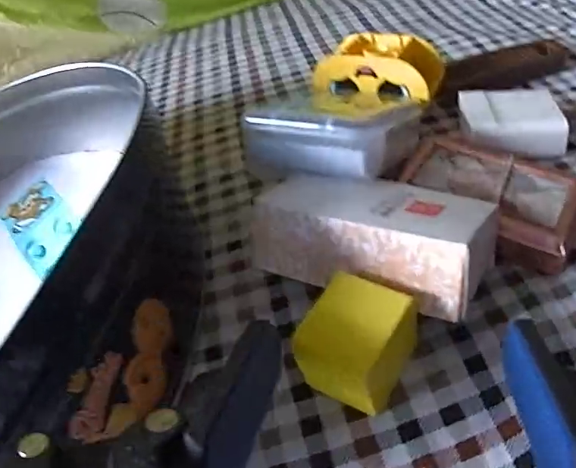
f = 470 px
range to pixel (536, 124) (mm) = 180
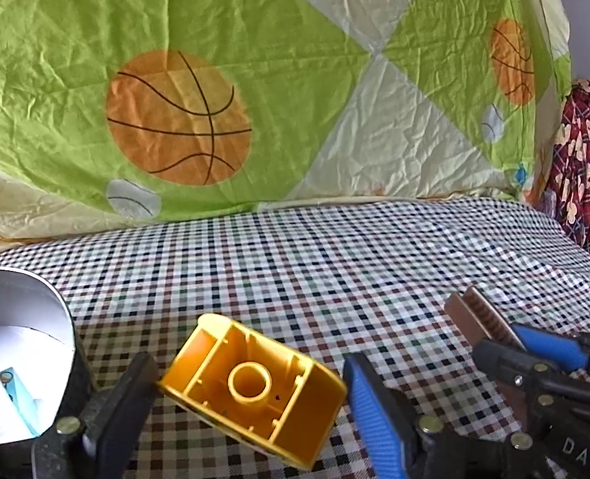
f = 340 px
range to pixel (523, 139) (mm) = 497
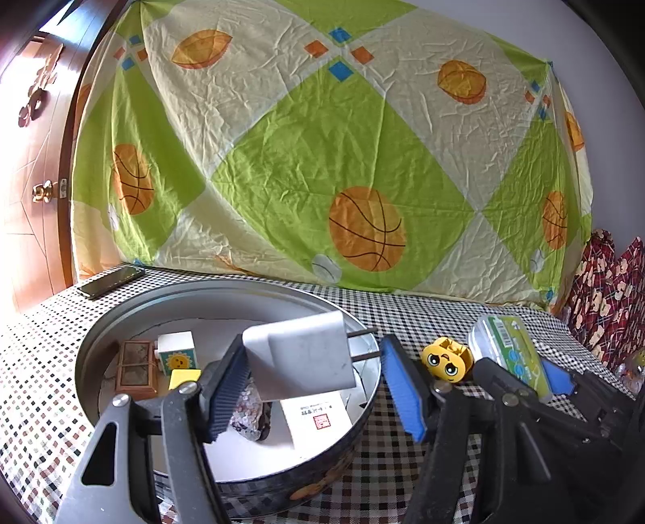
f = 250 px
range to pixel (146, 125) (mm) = 369
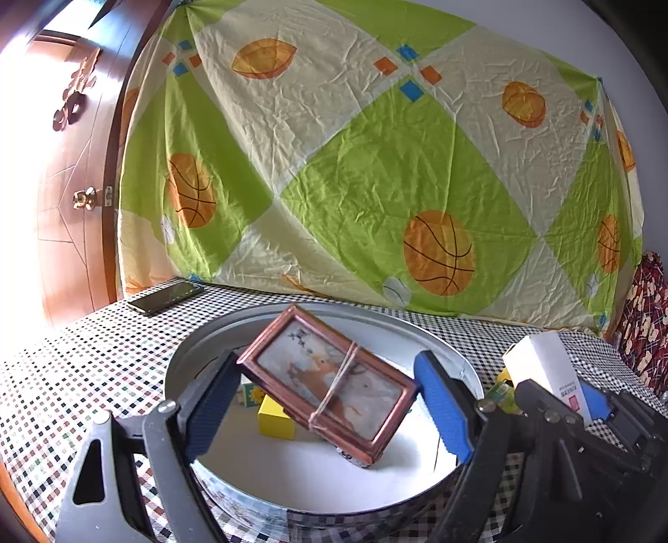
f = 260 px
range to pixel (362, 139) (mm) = 395
